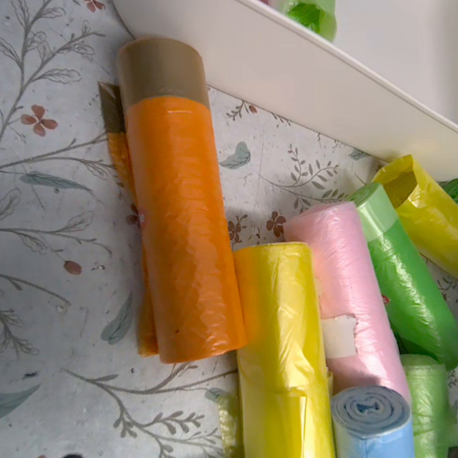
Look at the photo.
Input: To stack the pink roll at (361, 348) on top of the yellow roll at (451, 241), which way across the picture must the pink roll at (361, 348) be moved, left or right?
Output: Right.
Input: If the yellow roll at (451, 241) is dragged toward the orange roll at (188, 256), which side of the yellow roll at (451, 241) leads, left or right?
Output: Left.
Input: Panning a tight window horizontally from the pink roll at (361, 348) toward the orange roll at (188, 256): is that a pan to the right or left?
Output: Left.
